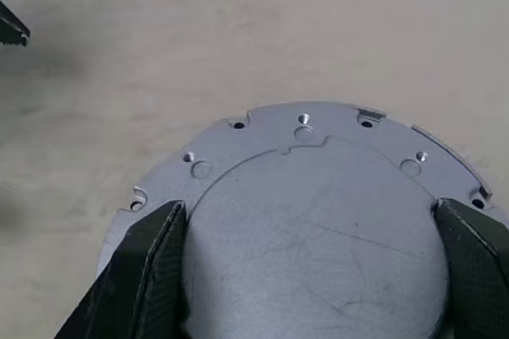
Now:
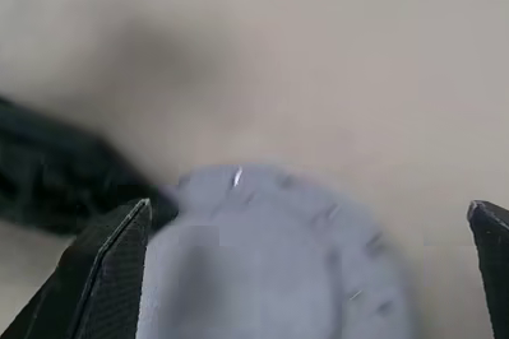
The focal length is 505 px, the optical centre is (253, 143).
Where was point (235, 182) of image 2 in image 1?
moved
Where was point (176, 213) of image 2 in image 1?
moved
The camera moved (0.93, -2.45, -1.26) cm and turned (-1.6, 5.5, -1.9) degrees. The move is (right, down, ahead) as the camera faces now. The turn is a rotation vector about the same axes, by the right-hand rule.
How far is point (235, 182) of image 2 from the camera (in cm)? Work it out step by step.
Match in image 1: it moved, so can't triangulate
Depth by eye ~ 15.8 cm
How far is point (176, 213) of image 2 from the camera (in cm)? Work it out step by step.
Match in image 1: it moved, so can't triangulate
Depth by eye ~ 14.8 cm
